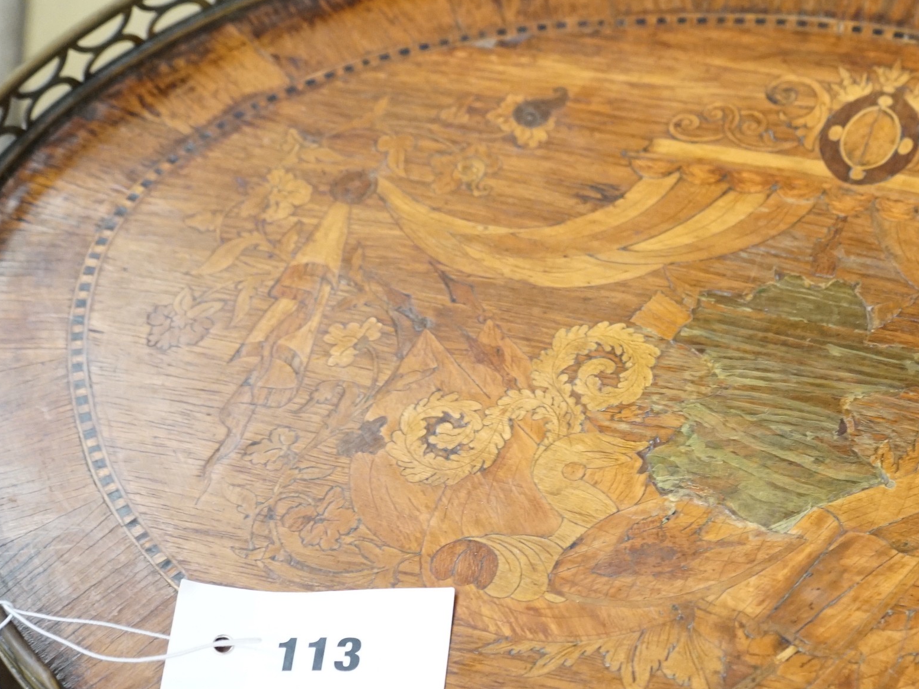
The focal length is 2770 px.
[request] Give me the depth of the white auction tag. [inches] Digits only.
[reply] 26.7
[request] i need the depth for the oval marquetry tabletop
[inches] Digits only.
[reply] 28.6
